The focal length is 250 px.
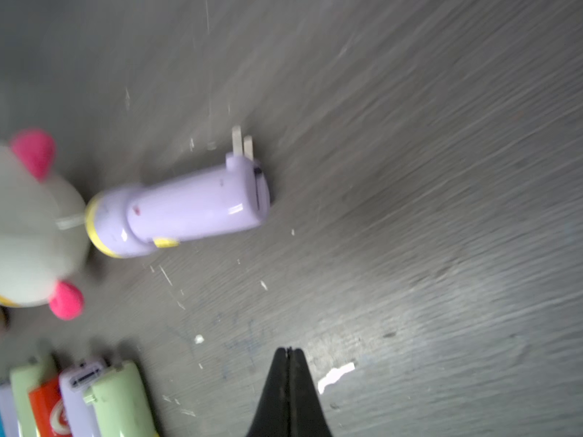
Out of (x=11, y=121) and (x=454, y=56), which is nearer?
(x=454, y=56)

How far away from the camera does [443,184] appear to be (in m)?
0.120

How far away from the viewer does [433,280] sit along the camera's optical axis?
5.03 inches

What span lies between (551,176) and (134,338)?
324 millimetres

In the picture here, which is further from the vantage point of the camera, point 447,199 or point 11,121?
point 11,121

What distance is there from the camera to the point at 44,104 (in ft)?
0.805

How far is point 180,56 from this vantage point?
0.173 meters

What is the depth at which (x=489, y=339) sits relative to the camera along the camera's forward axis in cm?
12.1

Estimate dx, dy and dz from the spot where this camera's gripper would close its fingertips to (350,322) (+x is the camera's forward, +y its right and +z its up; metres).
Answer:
(0.054, 0.034, -0.008)

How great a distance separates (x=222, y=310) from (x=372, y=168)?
0.145m

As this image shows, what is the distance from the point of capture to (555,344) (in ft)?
0.364

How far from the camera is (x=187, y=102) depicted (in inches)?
6.92

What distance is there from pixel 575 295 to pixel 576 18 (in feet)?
0.350

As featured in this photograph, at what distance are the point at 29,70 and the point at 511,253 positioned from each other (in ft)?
1.371

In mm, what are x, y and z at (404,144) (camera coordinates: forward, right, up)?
(125, 58, 35)

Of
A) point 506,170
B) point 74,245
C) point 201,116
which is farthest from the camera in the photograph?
point 74,245

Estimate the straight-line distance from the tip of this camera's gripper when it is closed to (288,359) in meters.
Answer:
0.011

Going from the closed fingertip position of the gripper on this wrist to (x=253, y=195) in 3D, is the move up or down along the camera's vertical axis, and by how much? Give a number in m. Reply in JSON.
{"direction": "up", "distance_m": 0.063}

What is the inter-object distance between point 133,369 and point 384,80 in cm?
30.6

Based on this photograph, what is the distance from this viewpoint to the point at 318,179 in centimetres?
14.5

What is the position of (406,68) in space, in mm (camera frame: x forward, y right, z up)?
(120, 57, 69)

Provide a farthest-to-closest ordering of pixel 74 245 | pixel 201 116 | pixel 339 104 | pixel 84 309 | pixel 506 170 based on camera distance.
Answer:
pixel 84 309
pixel 74 245
pixel 201 116
pixel 339 104
pixel 506 170

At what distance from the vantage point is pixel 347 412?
0.519 feet

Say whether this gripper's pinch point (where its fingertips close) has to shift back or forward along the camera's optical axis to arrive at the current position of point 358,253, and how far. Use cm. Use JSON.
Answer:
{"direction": "forward", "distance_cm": 4.7}

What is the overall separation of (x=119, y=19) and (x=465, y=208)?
267 millimetres

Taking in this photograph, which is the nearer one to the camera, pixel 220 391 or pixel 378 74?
pixel 378 74

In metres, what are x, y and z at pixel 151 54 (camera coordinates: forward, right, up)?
(0.183, -0.103, 0.113)
